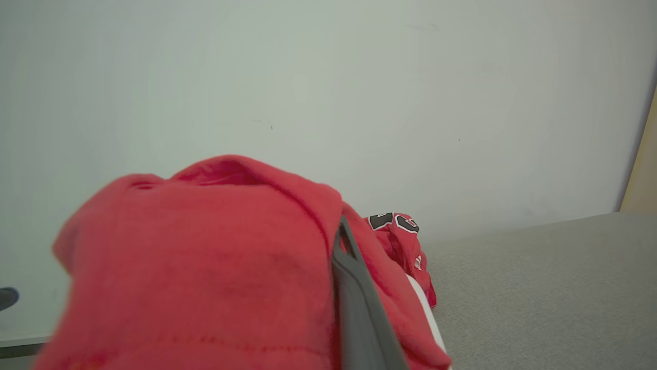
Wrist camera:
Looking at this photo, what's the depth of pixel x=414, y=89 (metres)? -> approximately 0.656 m
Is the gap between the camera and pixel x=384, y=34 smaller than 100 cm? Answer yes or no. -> yes
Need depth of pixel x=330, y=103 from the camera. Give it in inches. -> approximately 24.7 in
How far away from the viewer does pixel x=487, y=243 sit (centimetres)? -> approximately 47.4 cm
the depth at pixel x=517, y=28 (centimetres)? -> approximately 65.2 cm
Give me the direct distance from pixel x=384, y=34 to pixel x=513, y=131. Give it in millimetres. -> approximately 487 mm
